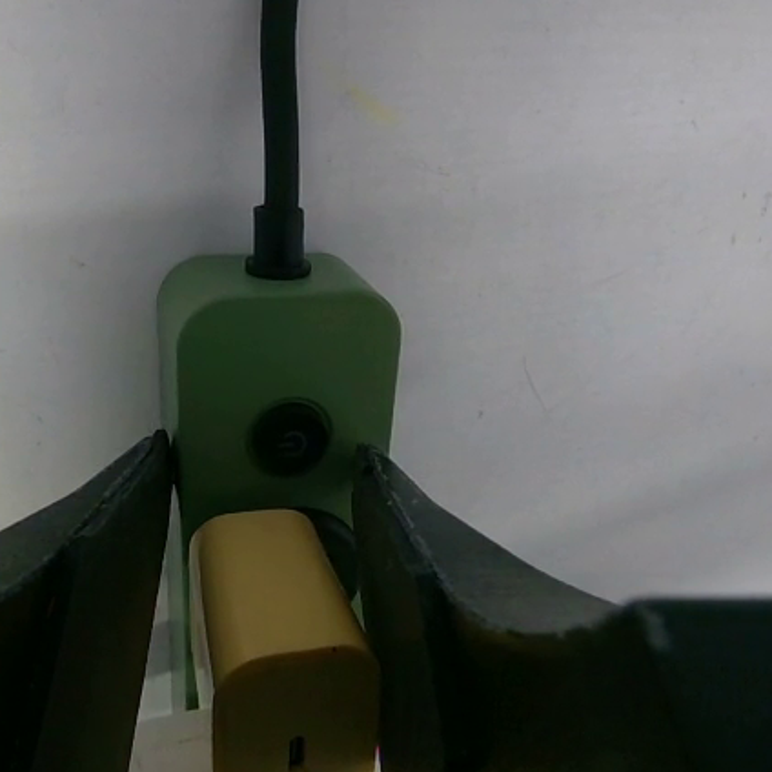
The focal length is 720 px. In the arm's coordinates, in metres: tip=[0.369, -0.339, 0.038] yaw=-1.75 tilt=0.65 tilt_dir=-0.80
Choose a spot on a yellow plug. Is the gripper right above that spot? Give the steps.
Yellow plug: pixel (286, 667)
Where the gripper would land: (262, 457)
Gap right in the image ≈ -0.014 m (as if seen from straight overhead; perspective puts the point's pixel right of the landing spot)
Gap up in the image ≈ -0.010 m
Image right, in the arm's axes = (cos(yaw), sin(yaw)) = (cos(-1.75), sin(-1.75)) = (-0.178, -0.984)
Image up, in the arm's axes = (-sin(yaw), cos(yaw)) = (0.984, -0.178)
Move = gap right × image right + gap up × image up = -0.014 × (-0.178, -0.984) + (-0.010) × (0.984, -0.178) = (-0.007, 0.016) m
New position = tip + move = (0.369, -0.339) + (-0.007, 0.016) = (0.362, -0.323) m
Length of the move = √((-0.007)² + 0.016²) = 0.017 m
Lined up (within 0.02 m)? 0.017 < 0.02, so yes
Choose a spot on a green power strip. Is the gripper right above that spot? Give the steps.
Green power strip: pixel (279, 366)
Where the gripper would land: (262, 457)
Gap right in the image ≈ 0.002 m
Gap up in the image ≈ 0.022 m
Image right, in the arm's axes = (cos(yaw), sin(yaw)) = (cos(-1.75), sin(-1.75)) = (-0.178, -0.984)
Image up, in the arm's axes = (-sin(yaw), cos(yaw)) = (0.984, -0.178)
Move = gap right × image right + gap up × image up = 0.002 × (-0.178, -0.984) + 0.022 × (0.984, -0.178) = (0.021, -0.006) m
New position = tip + move = (0.369, -0.339) + (0.021, -0.006) = (0.390, -0.345) m
Length of the move = √(0.021² + (-0.006)²) = 0.022 m
Lined up (within 0.02 m)? 0.022 ≥ 0.02, so no
